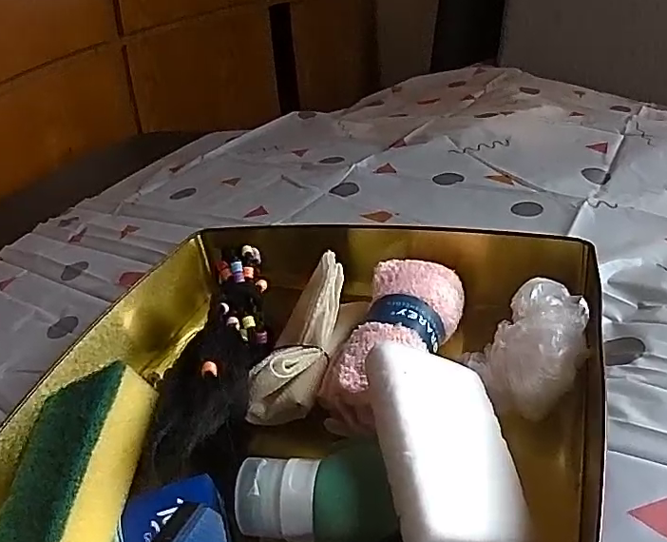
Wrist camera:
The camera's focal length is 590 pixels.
the camera and the surface at (501, 510) less than 50 centimetres apart? Yes or no?
Yes.
How far back from the lens is the surface at (328, 512)?
21.0 centimetres.
whats closer to the camera the surface at (420, 113) or the surface at (141, 341)
The surface at (141, 341).
What's the distance to the surface at (90, 70) from the camera position?
94.8 centimetres.
Less than 360 centimetres between the lens and the surface at (408, 15)? Yes or no?
Yes.
Measure the surface at (408, 15) to the surface at (328, 512), straight line.
149.1 centimetres.
